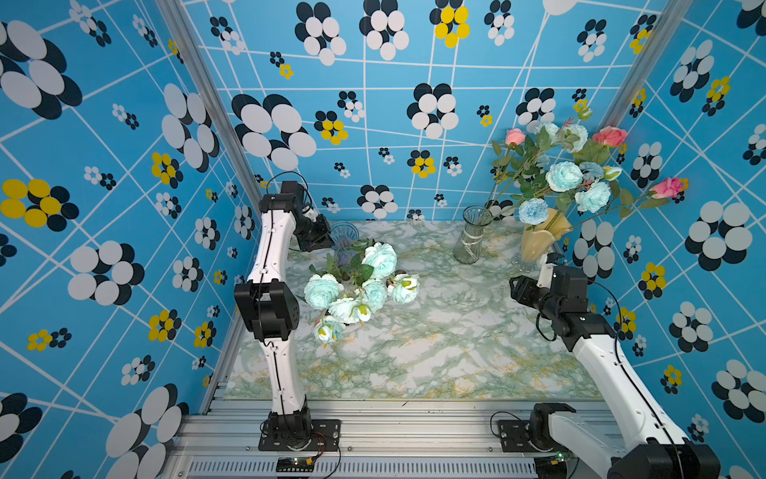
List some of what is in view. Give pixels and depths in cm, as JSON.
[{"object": "yellow ceramic vase", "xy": [536, 239], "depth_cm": 94.1}, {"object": "mixed flower bouquet", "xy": [550, 173], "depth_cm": 70.3}]
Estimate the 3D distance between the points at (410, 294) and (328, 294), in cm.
17.1
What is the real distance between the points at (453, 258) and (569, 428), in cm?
63.8
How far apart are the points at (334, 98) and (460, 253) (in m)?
0.670
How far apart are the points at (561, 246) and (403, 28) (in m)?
0.977
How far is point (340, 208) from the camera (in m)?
1.209
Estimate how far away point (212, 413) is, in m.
0.821
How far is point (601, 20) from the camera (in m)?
0.734
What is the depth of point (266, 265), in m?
0.570
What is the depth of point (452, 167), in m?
1.061
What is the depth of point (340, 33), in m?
0.755
